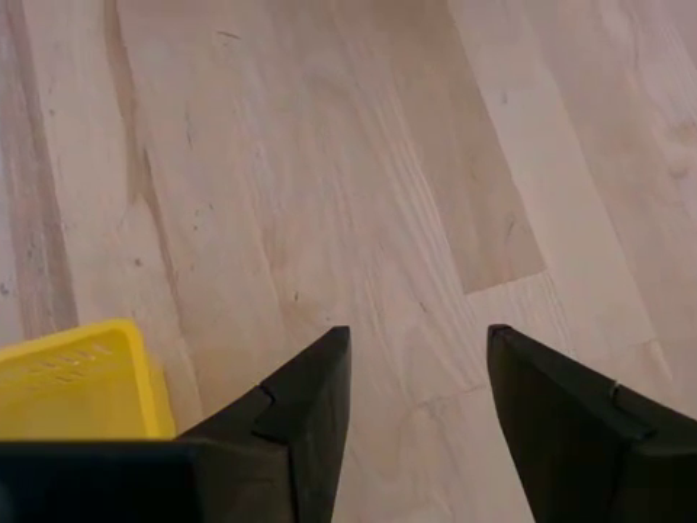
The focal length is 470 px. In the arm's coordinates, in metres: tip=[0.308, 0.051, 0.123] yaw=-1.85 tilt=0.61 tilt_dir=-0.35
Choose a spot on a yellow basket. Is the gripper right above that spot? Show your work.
Yellow basket: pixel (68, 385)
Where the gripper would land: (382, 368)
Gap right in the image ≈ -0.139 m
Gap up in the image ≈ -0.009 m
Image right, in the arm's axes = (cos(yaw), sin(yaw)) = (cos(-1.85), sin(-1.85)) = (-0.276, -0.961)
Image up, in the arm's axes = (-sin(yaw), cos(yaw)) = (0.961, -0.276)
Move = gap right × image right + gap up × image up = -0.139 × (-0.276, -0.961) + (-0.009) × (0.961, -0.276) = (0.030, 0.136) m
New position = tip + move = (0.308, 0.051) + (0.030, 0.136) = (0.338, 0.187) m
Length of the move = √(0.030² + 0.136²) = 0.139 m
Lined up (within 0.02 m)? 0.139 ≥ 0.02, so no
